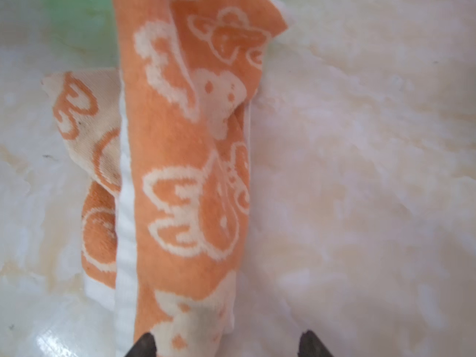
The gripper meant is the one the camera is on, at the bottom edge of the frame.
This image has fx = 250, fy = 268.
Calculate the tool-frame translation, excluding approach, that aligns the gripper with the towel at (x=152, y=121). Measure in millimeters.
Move the gripper 27 millimeters left and 71 millimeters up.

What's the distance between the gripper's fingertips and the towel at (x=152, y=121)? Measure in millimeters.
Looks like 85 millimeters.

